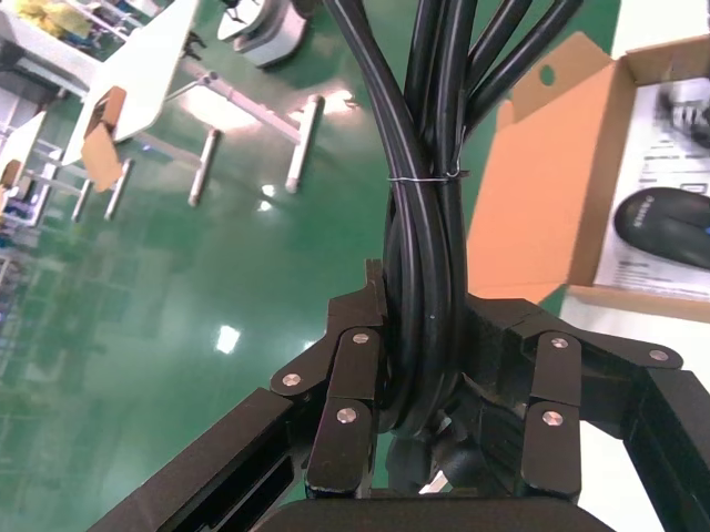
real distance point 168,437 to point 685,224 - 2.3m
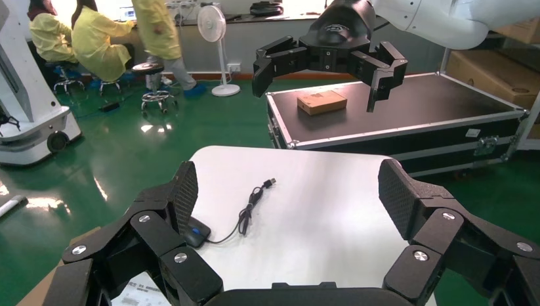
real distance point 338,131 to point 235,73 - 2.6m
